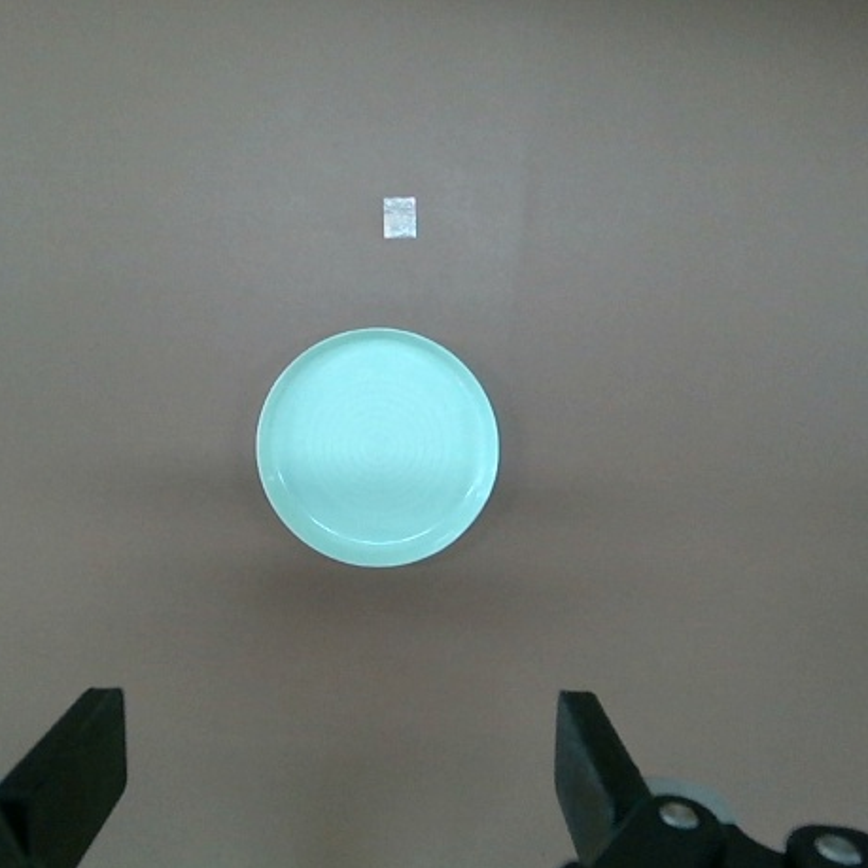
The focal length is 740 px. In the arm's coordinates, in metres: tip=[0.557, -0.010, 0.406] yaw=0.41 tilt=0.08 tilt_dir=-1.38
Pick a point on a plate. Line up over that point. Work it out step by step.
Plate: at (377, 426)
Going straight down, the gripper lands at: (386, 421)
Gap right in the picture ≈ -0.008 m
Gap up in the picture ≈ -0.003 m
Picture right, in the arm's axes = (cos(yaw), sin(yaw)) = (cos(0.41), sin(0.41)) = (0.917, 0.399)
Picture up, in the arm's axes = (-sin(yaw), cos(yaw)) = (-0.399, 0.917)
Move = gap right × picture right + gap up × picture up = -0.008 × (0.917, 0.399) + (-0.003) × (-0.399, 0.917) = (-0.006, -0.006) m
New position = tip + move = (0.557, -0.010) + (-0.006, -0.006) = (0.551, -0.016) m
Length of the move = √((-0.006)² + (-0.006)²) = 0.008 m
Lined up before moving (within 0.02 m)? 0.008 < 0.02, so yes
